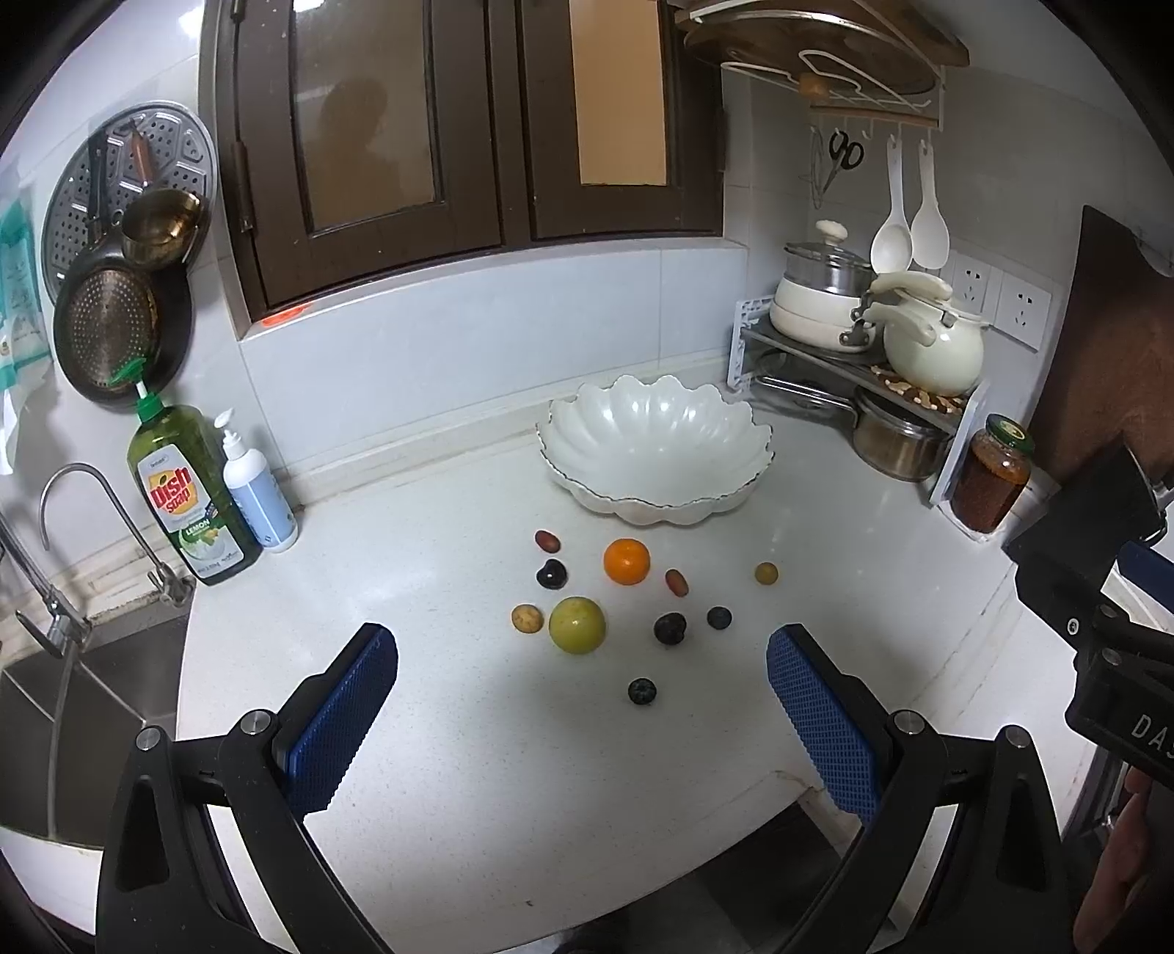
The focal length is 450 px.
To check whether a tray fits between them, you run a ruler from the dish soap bottle at x=193, y=500 toward the green-yellow round fruit at x=578, y=624. Which way in the picture does it point, right or left?
=> Right
Which has fewer pixel columns between it and the image's left edge: the green-yellow round fruit at x=578, y=624 or the dish soap bottle at x=193, y=500?
=> The dish soap bottle
